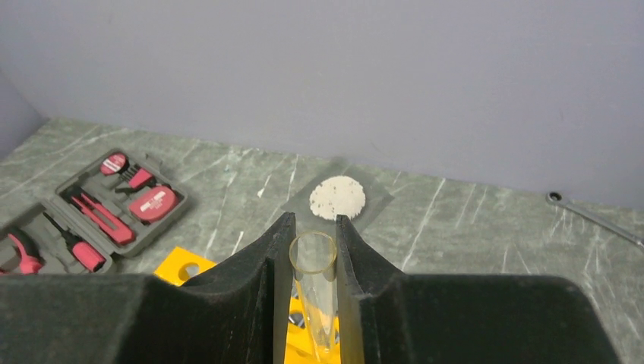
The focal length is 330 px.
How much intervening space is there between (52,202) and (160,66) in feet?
0.874

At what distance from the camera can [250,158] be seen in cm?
56.6

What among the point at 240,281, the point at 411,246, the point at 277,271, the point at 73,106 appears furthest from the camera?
the point at 73,106

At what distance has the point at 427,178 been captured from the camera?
1.697 ft

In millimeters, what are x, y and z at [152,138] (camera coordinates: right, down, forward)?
(-328, -79, 612)

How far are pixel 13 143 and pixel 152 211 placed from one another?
422mm

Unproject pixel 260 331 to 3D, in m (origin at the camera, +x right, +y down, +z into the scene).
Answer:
(-0.016, 0.036, 0.078)

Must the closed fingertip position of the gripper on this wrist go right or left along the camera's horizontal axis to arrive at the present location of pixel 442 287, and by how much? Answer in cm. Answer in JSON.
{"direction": "right", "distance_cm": 1.7}

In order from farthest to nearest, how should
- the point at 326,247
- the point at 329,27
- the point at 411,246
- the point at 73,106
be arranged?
the point at 73,106 > the point at 411,246 > the point at 329,27 > the point at 326,247

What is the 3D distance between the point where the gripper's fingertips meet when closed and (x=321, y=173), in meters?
0.389

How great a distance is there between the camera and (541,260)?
1.388ft

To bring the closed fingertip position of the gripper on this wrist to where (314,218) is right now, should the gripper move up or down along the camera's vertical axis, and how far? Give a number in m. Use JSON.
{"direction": "down", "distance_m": 0.037}

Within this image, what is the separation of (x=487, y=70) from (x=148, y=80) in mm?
498

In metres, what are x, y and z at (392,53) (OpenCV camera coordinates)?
(0.076, -0.151, 0.389)

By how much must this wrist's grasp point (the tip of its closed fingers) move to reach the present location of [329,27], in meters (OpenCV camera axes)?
(0.008, -0.198, 0.236)

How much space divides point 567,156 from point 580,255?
5.14 inches

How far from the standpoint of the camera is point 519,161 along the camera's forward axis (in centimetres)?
46.0

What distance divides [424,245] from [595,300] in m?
0.205

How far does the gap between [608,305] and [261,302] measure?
1.564ft

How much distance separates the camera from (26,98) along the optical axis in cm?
65.3

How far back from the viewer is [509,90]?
15.19 inches

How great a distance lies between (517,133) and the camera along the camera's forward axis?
427mm

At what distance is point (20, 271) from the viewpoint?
1.444 ft

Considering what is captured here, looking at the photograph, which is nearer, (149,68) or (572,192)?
(572,192)

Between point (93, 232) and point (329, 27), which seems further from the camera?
point (93, 232)

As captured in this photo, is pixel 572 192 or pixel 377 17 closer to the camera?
pixel 377 17

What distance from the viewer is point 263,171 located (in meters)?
0.546
